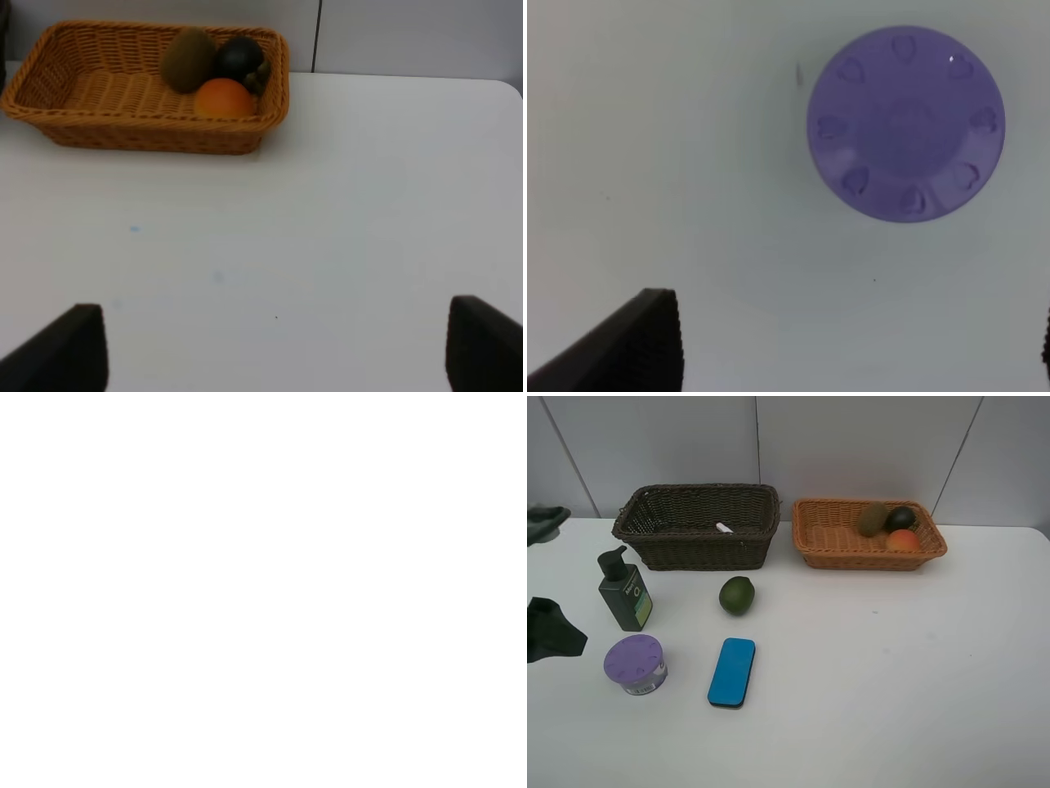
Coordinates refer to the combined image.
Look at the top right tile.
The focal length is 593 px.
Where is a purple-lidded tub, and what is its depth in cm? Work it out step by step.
Pixel: (904, 123)
Endpoints: (904, 25), (904, 223)
Apparent size = 223 − 25 = 198 px
Real size ≈ 7.5 cm
Distance from the camera = focal length × real size / apparent size = 593 × 7.5 / 198 = 22.5 cm
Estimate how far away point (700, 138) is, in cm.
26.9
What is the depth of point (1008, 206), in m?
0.279
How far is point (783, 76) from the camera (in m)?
0.274
